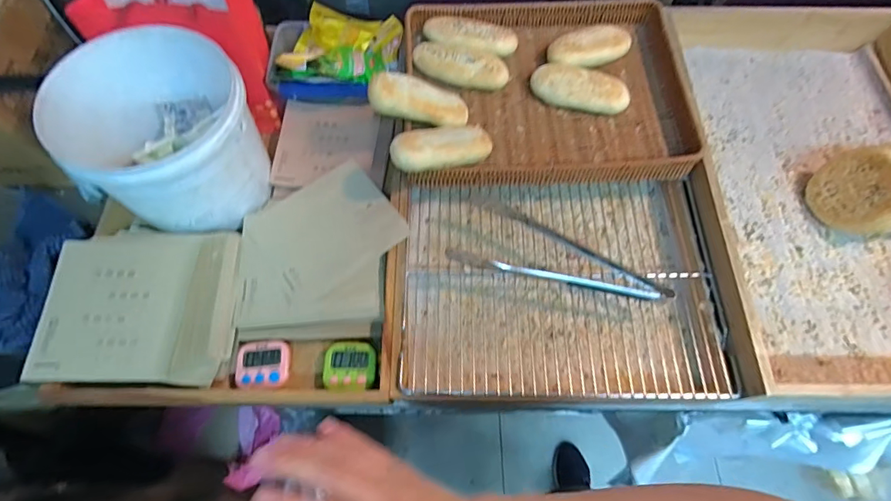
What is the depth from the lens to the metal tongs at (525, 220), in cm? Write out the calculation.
Edge pixels: (448, 251), (673, 296)
Actual size parallel to the image plane: about 30.1 cm
Size in pixels = sqrt((673 - 448)^2 + (296 - 251)^2) = 229 px
Focal length: about 450 px
Distance = focal length * actual size / size in pixels = 450 * 30.1 / 229 = 59.1 cm
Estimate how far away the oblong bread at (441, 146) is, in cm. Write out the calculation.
Edge pixels: (389, 155), (491, 140)
Actual size parallel to the image plane: about 13.7 cm
Size in pixels = sqrt((491 - 389)^2 + (155 - 140)^2) = 103 px
Distance = focal length * actual size / size in pixels = 450 * 13.7 / 103 = 59.9 cm
